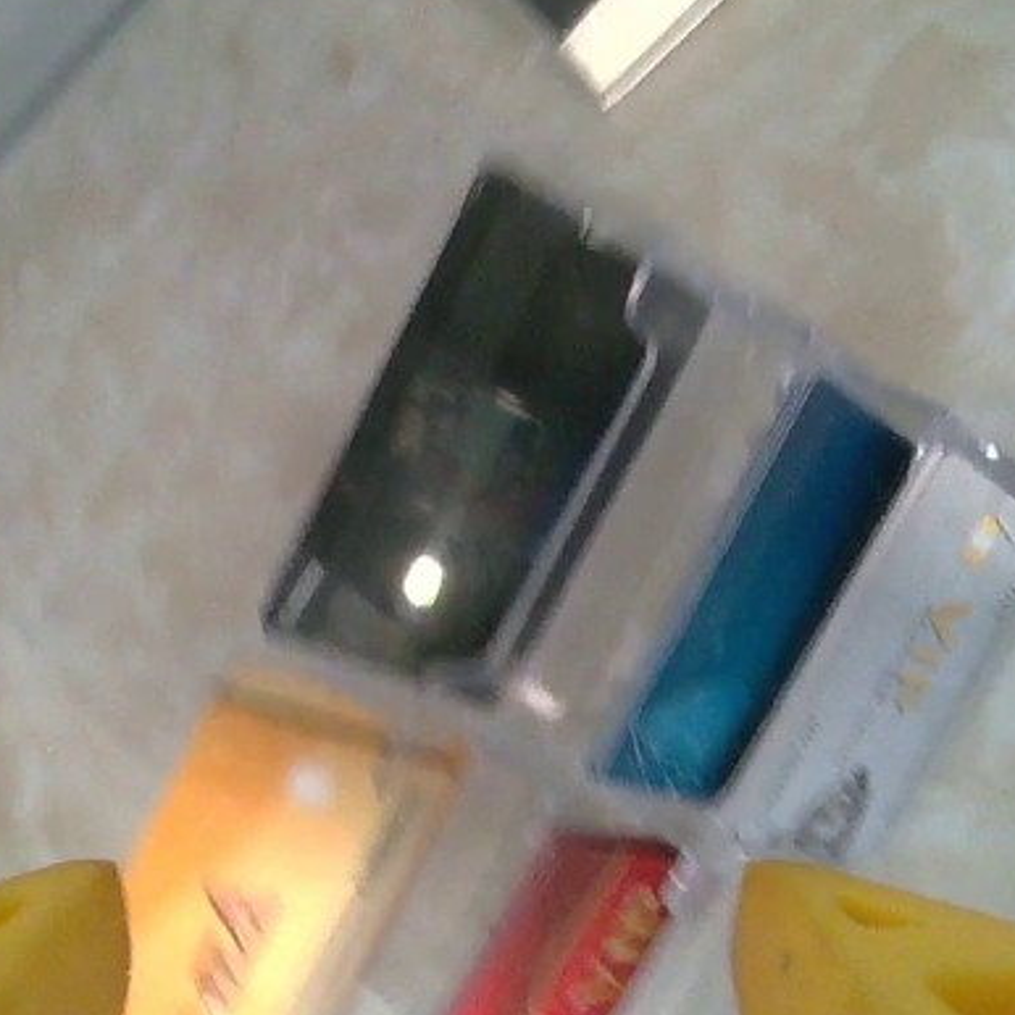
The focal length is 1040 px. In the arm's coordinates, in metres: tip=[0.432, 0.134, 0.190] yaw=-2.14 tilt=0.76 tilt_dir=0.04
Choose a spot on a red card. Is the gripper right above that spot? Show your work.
Red card: pixel (537, 1013)
Going straight down, the gripper lands at: (735, 787)
Gap right in the image ≈ -0.041 m
Gap up in the image ≈ -0.047 m
Image right, in the arm's axes = (cos(yaw), sin(yaw)) = (cos(-2.14), sin(-2.14)) = (-0.539, -0.842)
Image up, in the arm's axes = (-sin(yaw), cos(yaw)) = (0.842, -0.539)
Move = gap right · image right + gap up · image up = -0.041 · (-0.539, -0.842) + (-0.047) · (0.842, -0.539) = (-0.017, 0.060) m
Goal = tip + move = (0.432, 0.134) + (-0.017, 0.060) = (0.415, 0.194) m
Distance to move = √((-0.017)² + 0.060²) = 0.062 m
Lined up (within 0.02 m)? 0.062 ≥ 0.02, so no
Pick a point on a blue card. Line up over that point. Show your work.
Blue card: pixel (763, 587)
Going straight down, the gripper lands at: (735, 787)
Gap right in the image ≈ 0.008 m
Gap up in the image ≈ 0.039 m
Image right, in the arm's axes = (cos(yaw), sin(yaw)) = (cos(-2.14), sin(-2.14)) = (-0.539, -0.842)
Image up, in the arm's axes = (-sin(yaw), cos(yaw)) = (0.842, -0.539)
Move = gap right · image right + gap up · image up = 0.008 · (-0.539, -0.842) + 0.039 · (0.842, -0.539) = (0.029, -0.028) m
Goal = tip + move = (0.432, 0.134) + (0.029, -0.028) = (0.461, 0.106) m
Distance to move = √(0.029² + (-0.028)²) = 0.040 m
Lined up before the move (within 0.02 m)? 0.040 ≥ 0.02, so no
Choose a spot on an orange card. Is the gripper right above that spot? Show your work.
Orange card: pixel (274, 895)
Going straight down, the gripper lands at: (735, 787)
Gap right in the image ≈ -0.081 m
Gap up in the image ≈ -0.020 m
Image right, in the arm's axes = (cos(yaw), sin(yaw)) = (cos(-2.14), sin(-2.14)) = (-0.539, -0.842)
Image up, in the arm's axes = (-sin(yaw), cos(yaw)) = (0.842, -0.539)
Move = gap right · image right + gap up · image up = -0.081 · (-0.539, -0.842) + (-0.020) · (0.842, -0.539) = (0.027, 0.079) m
Goal = tip + move = (0.432, 0.134) + (0.027, 0.079) = (0.459, 0.213) m
Distance to move = √(0.027² + 0.079²) = 0.083 m
Lined up (within 0.02 m)? 0.083 ≥ 0.02, so no
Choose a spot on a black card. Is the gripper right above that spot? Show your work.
Black card: pixel (474, 440)
Going straight down, the gripper lands at: (735, 787)
Gap right in the image ≈ -0.034 m
Gap up in the image ≈ 0.065 m
Image right, in the arm's axes = (cos(yaw), sin(yaw)) = (cos(-2.14), sin(-2.14)) = (-0.539, -0.842)
Image up, in the arm's axes = (-sin(yaw), cos(yaw)) = (0.842, -0.539)
Move = gap right · image right + gap up · image up = -0.034 · (-0.539, -0.842) + 0.065 · (0.842, -0.539) = (0.073, -0.006) m
Goal = tip + move = (0.432, 0.134) + (0.073, -0.006) = (0.505, 0.128) m
Distance to move = √(0.073² + (-0.006)²) = 0.073 m
Lined up (within 0.02 m)? 0.073 ≥ 0.02, so no
